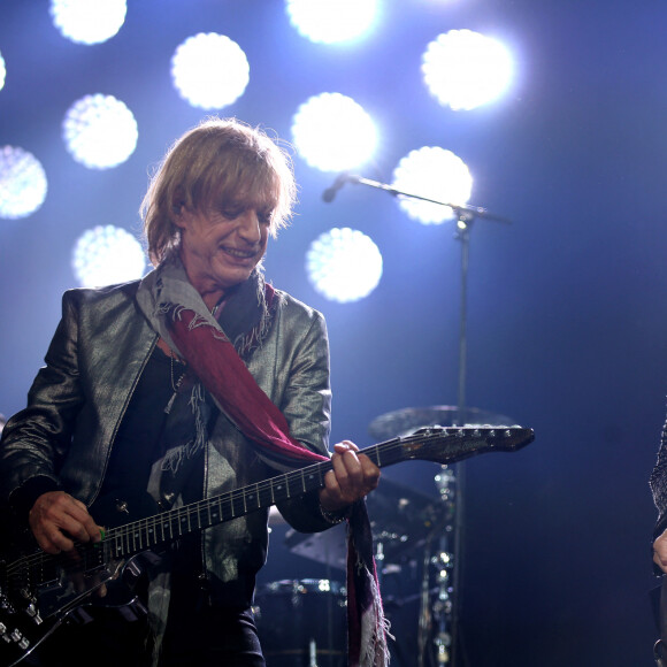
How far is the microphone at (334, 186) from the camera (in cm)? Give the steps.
Opposite edges: (347, 174), (323, 201)
Physical size across the view ≈ 23.6 cm
Size in pixels = sqrt((347 - 323)^2 + (201 - 174)^2) = 36 px
Focal length ≈ 780 px
Distance from the camera = focal length * physical size / size in pixels = 780 * 23.6 / 36 = 511.3 cm
